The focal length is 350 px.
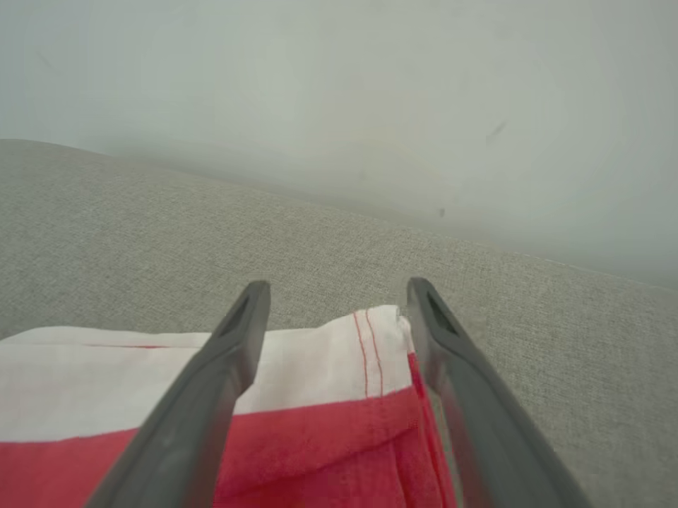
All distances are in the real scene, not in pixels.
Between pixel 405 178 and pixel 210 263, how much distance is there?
237 millimetres

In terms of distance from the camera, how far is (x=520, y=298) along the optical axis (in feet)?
0.493

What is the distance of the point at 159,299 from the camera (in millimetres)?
159

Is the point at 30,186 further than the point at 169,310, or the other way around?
the point at 30,186

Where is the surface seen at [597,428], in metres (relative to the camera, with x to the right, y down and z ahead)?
(0.086, 0.058, 0.106)

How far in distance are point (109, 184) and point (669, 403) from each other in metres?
0.319

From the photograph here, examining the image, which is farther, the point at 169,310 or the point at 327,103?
the point at 327,103

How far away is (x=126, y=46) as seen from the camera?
40.3cm

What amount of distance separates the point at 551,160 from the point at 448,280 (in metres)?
0.193

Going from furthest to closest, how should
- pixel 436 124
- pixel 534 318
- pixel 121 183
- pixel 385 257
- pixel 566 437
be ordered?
pixel 436 124 → pixel 121 183 → pixel 385 257 → pixel 534 318 → pixel 566 437

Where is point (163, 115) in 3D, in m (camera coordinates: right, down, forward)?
(-0.219, -0.173, 0.453)

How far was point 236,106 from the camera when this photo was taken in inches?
15.43

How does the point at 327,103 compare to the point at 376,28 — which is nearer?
the point at 376,28

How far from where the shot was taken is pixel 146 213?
213 millimetres

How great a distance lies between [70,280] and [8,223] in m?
0.093

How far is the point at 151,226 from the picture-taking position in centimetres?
20.2

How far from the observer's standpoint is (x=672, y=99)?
8.69 inches

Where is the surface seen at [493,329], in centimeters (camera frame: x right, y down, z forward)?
(6.4, 3.1, 13.9)

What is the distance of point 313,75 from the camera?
0.329 meters

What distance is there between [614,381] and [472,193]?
0.789ft

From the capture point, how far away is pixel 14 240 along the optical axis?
20.3cm

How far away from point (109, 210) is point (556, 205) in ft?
1.129

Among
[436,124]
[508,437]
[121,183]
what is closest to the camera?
[508,437]
